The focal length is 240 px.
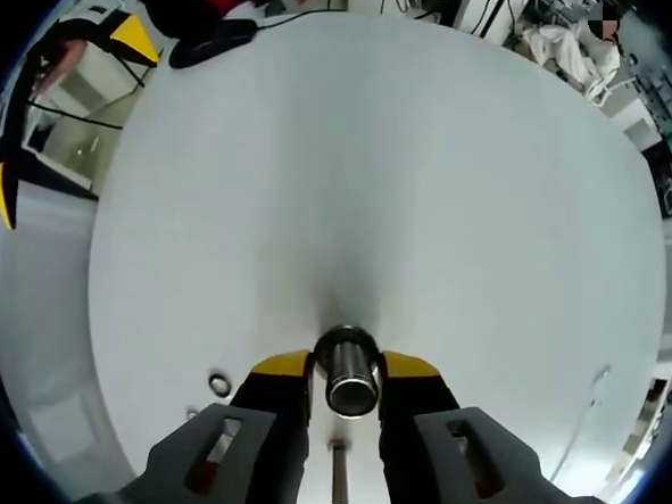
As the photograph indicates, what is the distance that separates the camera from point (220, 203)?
0.15 metres

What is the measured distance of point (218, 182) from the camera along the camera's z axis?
0.509 feet

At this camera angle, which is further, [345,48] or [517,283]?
[345,48]

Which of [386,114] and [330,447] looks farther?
[386,114]

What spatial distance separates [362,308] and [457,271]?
68 millimetres

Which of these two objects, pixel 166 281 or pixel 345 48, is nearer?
pixel 166 281

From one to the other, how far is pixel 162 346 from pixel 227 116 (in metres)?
0.19

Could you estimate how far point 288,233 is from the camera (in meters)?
0.15

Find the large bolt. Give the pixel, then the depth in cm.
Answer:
(349,390), 7.5 cm

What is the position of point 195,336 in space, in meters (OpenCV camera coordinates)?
(-0.099, 0.060, 0.141)

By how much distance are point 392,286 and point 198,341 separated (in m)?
0.14

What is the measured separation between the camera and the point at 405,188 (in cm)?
15.2

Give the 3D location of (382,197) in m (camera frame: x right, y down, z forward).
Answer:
(0.030, -0.035, 0.152)

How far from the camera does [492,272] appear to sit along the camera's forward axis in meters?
0.14

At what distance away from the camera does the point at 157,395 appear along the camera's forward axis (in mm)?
134

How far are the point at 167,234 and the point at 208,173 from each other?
5.7cm

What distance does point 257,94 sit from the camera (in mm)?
165

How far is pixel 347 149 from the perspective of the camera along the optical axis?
6.16 inches
